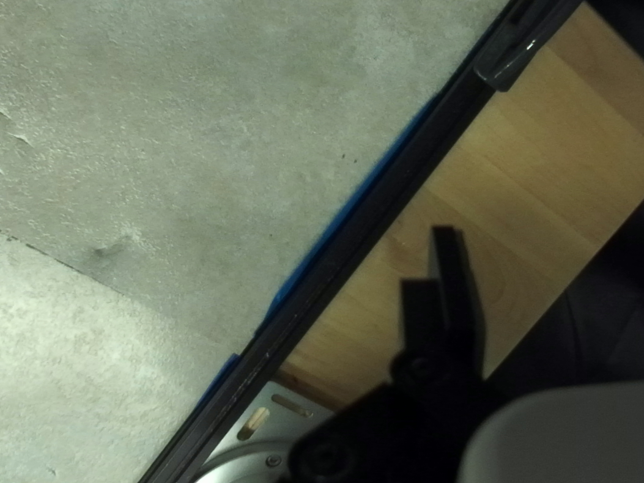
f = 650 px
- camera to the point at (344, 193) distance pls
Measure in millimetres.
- 376 millimetres
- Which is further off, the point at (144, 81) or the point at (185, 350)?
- The point at (185, 350)
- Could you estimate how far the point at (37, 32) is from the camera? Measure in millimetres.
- 325 millimetres
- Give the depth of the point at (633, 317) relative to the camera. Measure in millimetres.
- 1261 millimetres
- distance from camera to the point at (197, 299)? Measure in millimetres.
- 390 millimetres
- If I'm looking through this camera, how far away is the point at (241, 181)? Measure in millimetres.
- 366 millimetres
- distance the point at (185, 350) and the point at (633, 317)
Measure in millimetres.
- 1116 millimetres
